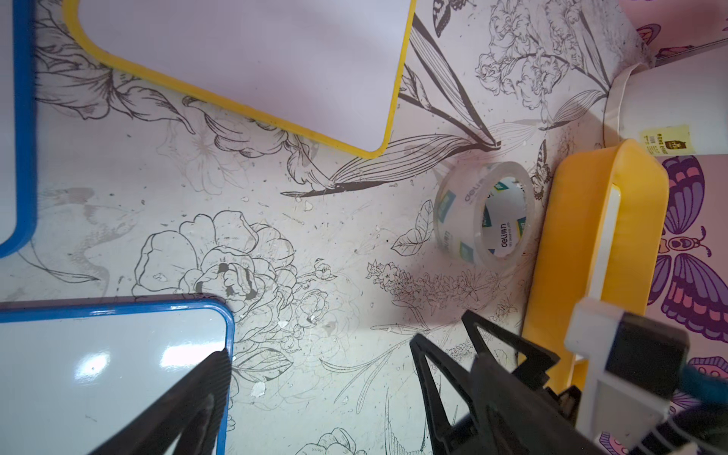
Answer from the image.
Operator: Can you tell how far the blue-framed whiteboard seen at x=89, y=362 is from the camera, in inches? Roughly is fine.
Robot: Somewhere near 6 inches.
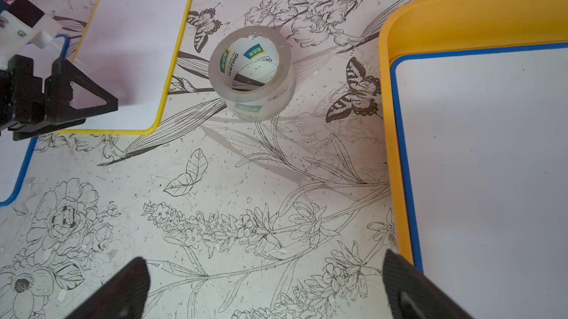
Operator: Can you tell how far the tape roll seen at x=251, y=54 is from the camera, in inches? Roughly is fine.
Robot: Somewhere near 13 inches.
